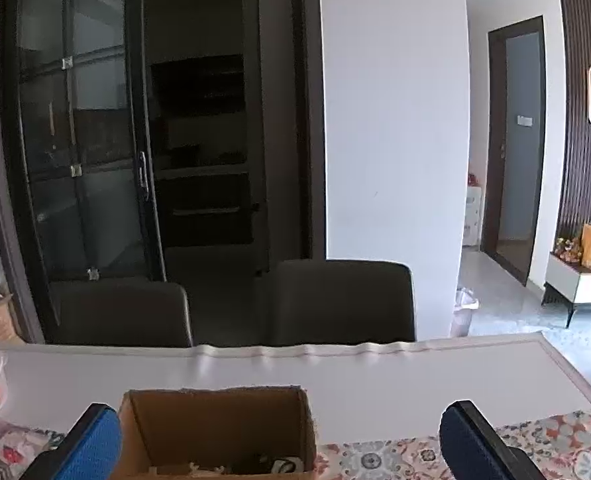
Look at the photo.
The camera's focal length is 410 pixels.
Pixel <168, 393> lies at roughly 48 cm from the camera.
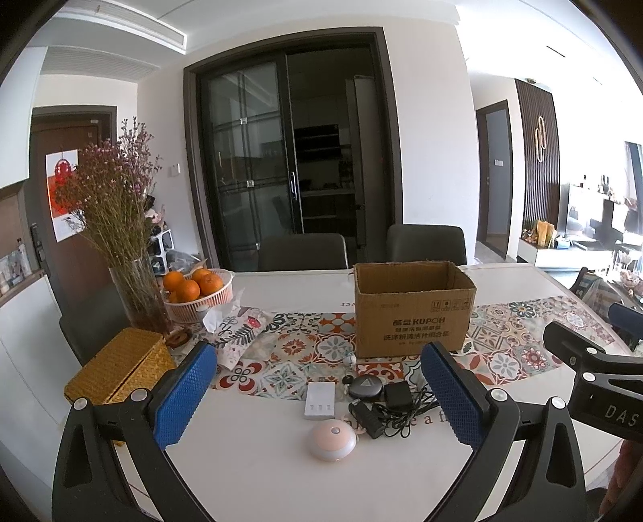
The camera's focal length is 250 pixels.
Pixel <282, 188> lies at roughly 175 cm from the camera.
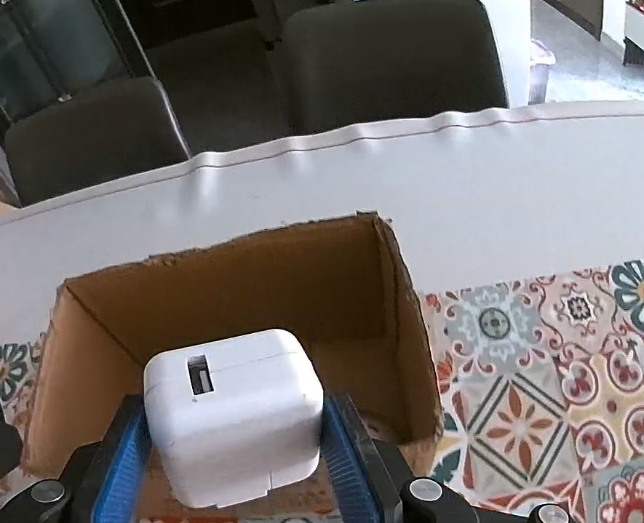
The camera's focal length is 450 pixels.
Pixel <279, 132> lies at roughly 188 cm from the camera.
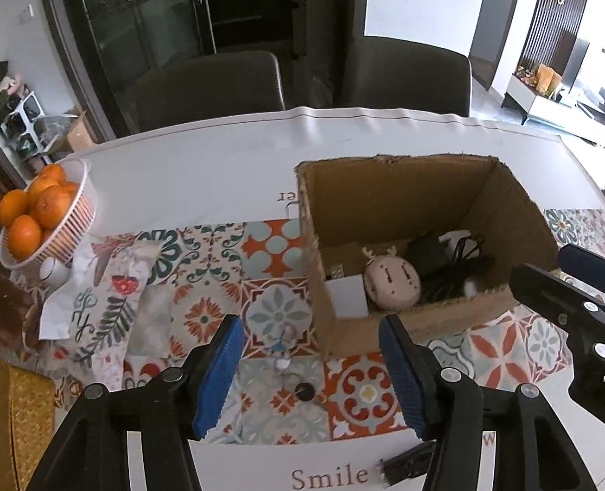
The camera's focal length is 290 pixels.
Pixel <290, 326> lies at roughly 32 cm from the camera.
